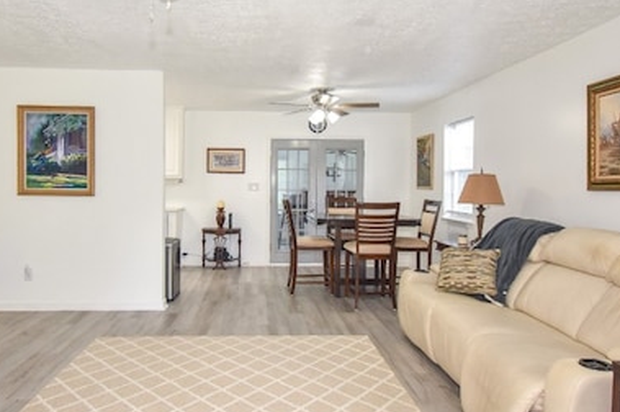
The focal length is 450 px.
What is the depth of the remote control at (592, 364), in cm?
186.2
